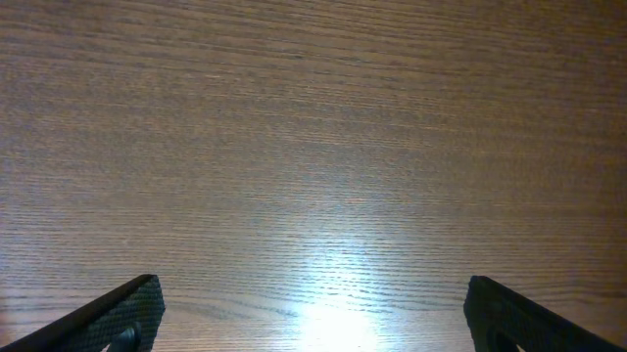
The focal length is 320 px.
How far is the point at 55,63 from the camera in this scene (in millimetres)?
168

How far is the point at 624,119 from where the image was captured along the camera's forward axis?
0.762 feet

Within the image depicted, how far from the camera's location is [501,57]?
204 millimetres

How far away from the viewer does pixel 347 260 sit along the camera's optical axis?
0.231 metres

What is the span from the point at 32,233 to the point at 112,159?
2.71 inches

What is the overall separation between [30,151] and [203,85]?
104 mm

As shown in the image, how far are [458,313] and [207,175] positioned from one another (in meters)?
0.231

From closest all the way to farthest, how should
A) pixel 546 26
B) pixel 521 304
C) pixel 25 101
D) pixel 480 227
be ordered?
pixel 521 304 → pixel 25 101 → pixel 546 26 → pixel 480 227

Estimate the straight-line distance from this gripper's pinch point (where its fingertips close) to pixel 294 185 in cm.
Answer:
11.7

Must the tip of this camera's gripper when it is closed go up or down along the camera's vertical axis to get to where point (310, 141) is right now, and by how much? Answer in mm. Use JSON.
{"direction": "up", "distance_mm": 56}

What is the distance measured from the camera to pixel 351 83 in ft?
0.637

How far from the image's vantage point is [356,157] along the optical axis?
0.686 ft

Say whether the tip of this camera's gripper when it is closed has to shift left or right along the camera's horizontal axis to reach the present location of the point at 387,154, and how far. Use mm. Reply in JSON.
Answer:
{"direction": "right", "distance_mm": 51}

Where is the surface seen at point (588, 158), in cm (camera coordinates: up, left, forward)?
(1.2, -21.0, 23.7)

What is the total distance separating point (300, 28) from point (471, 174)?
154mm

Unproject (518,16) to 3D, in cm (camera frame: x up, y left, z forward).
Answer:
(10.0, -13.1, 19.7)

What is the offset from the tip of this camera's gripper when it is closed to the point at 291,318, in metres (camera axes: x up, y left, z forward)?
(-0.073, 0.014, 0.144)

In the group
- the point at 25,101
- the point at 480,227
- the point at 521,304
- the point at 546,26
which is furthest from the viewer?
the point at 480,227

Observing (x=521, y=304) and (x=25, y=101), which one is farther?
(x=25, y=101)

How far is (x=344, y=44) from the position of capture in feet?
0.613

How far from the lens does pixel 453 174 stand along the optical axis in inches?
8.81

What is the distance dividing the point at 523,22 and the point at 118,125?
10.06 inches

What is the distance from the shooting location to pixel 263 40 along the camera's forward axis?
0.589 feet

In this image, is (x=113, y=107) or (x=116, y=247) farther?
(x=116, y=247)

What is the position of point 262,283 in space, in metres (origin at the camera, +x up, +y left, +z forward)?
(-0.077, 0.035, 0.226)

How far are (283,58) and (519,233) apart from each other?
223 millimetres

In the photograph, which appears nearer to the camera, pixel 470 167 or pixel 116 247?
pixel 116 247
